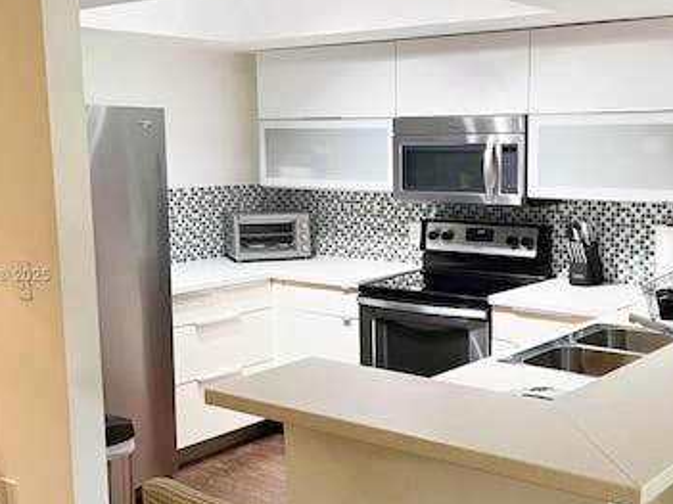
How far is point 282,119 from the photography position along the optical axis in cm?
513

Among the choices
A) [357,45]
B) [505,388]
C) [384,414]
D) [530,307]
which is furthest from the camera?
[357,45]

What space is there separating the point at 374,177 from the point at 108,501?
2243 millimetres

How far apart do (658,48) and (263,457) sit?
8.93 ft

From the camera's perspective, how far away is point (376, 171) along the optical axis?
186 inches

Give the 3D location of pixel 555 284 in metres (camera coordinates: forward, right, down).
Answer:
(4.27, 1.03, 0.15)

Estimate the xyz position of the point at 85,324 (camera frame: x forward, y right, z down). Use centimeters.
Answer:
(290, -77, 22)

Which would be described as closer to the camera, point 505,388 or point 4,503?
point 505,388

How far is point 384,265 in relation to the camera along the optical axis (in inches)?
198

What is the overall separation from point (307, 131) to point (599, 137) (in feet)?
5.66

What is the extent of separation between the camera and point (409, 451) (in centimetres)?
171

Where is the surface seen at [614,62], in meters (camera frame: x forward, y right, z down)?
(3.77, 1.16, -0.79)

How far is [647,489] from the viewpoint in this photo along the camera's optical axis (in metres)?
1.40

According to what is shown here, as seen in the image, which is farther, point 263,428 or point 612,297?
point 263,428

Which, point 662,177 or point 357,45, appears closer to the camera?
point 662,177

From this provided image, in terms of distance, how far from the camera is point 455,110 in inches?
170

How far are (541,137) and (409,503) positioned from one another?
8.20 feet

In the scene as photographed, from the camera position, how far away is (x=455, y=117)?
4.30m

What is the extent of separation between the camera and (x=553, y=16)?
3.64 meters

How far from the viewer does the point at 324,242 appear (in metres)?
5.53

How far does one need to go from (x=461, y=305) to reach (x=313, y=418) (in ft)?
7.64

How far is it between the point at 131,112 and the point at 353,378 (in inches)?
85.7

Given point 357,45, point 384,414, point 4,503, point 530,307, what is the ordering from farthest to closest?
1. point 357,45
2. point 530,307
3. point 4,503
4. point 384,414
